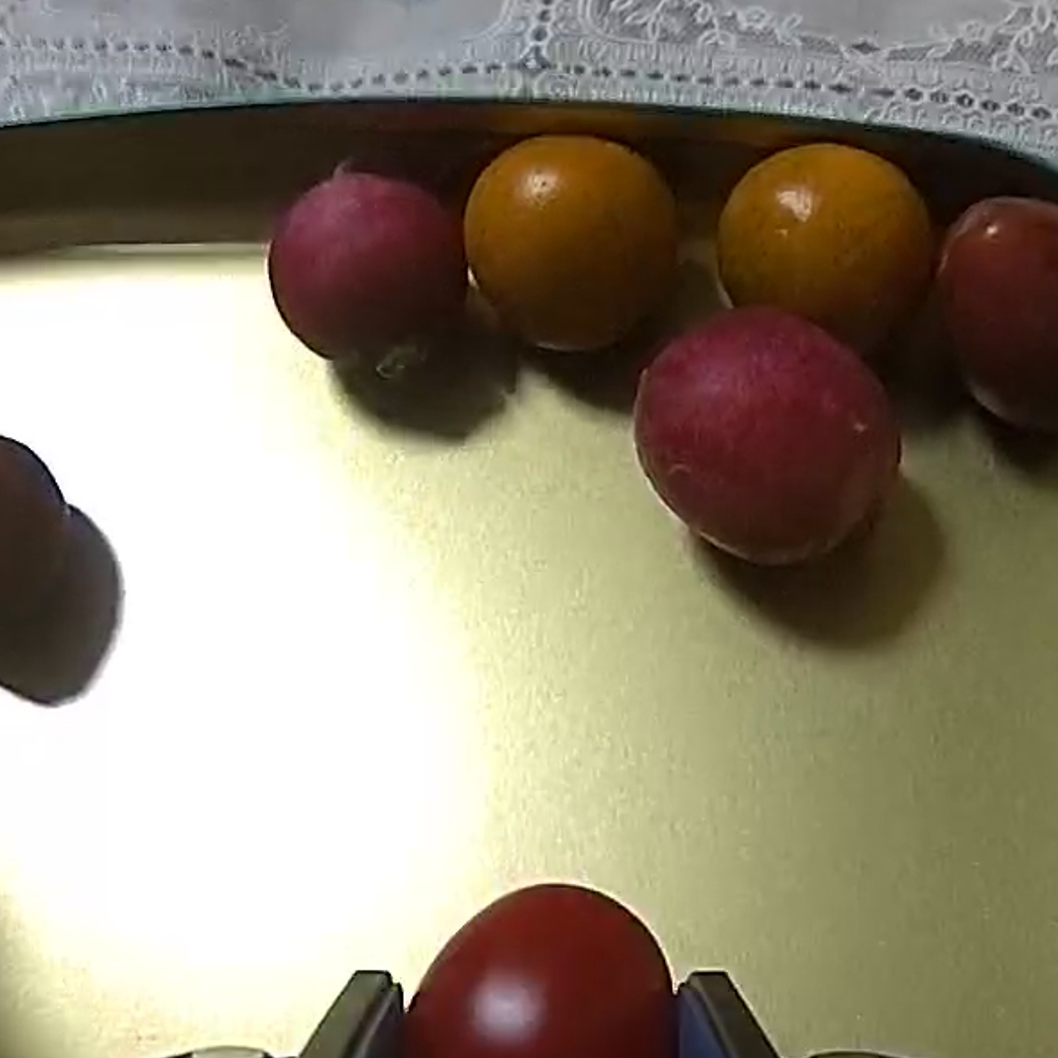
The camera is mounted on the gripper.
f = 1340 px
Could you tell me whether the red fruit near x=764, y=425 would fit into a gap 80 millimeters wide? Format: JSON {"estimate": true}
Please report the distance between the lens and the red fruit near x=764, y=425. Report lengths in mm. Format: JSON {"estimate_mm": 199}
